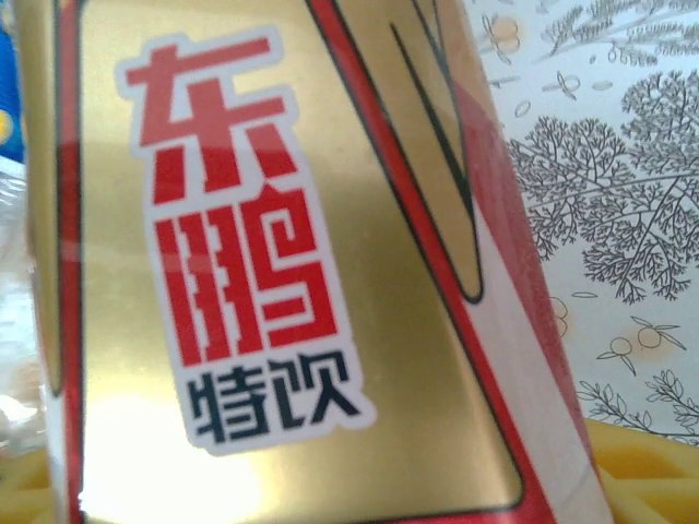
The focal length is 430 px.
Estimate the camera's range to the surface at (683,392). Tell me briefly.
Answer: Roughly 5.2 in from the viewpoint.
How far is the surface at (622,449) from where the picture was taken? Answer in a sentence.
Answer: It's 2.6 in away.
How much distance separates the camera from the gold-label bottle at (273,273)? Tell me briefly.
Answer: 2.0 in.
In terms of distance from the camera, does the surface at (638,229) exceed the surface at (605,447)? Reply YES or NO.
Answer: YES
Looking at this photo, would you say the surface at (519,98) is nearer to the camera than the surface at (11,282)? Reply YES or NO.
Answer: YES
Where along the depth axis is the surface at (345,102), counting from the camera? Tell me briefly.
Answer: 2.1 in.
